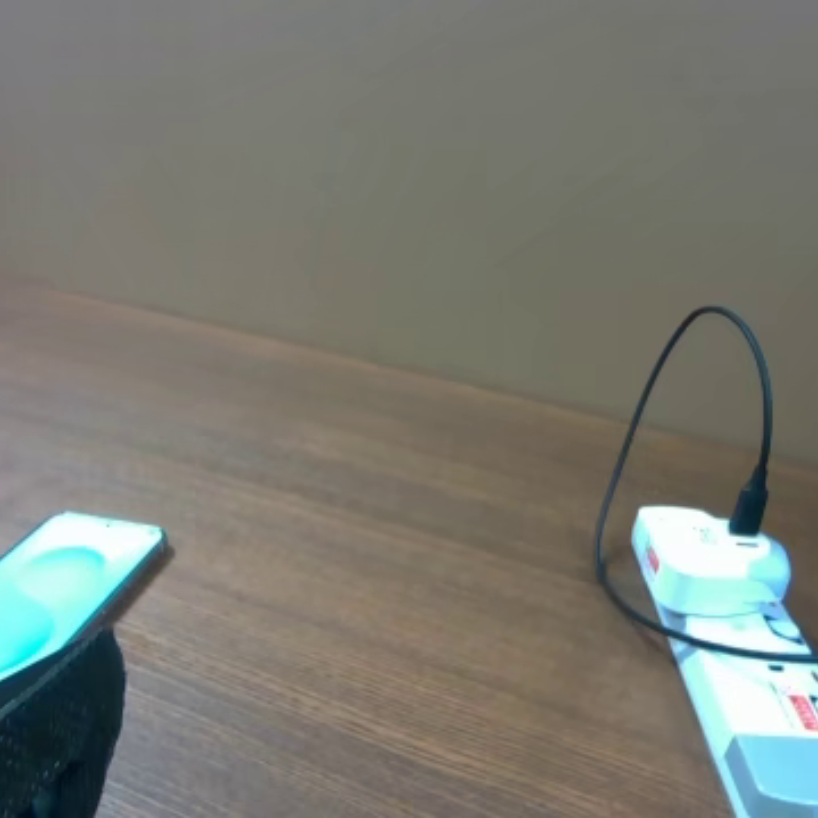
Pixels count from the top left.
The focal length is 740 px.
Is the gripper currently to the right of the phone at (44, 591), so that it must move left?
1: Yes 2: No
1

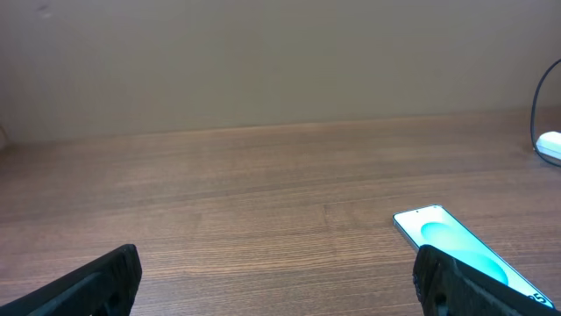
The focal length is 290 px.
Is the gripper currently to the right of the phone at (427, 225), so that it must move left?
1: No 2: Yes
1

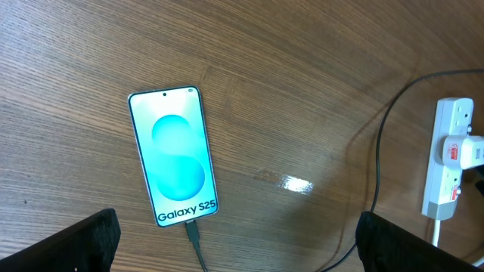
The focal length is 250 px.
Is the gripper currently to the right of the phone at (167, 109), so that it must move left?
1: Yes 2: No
1

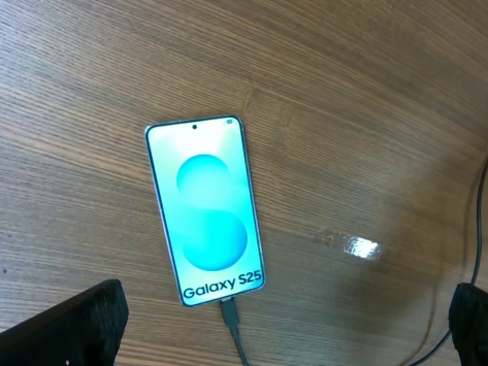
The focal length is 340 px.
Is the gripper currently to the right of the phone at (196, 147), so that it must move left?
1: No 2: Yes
2

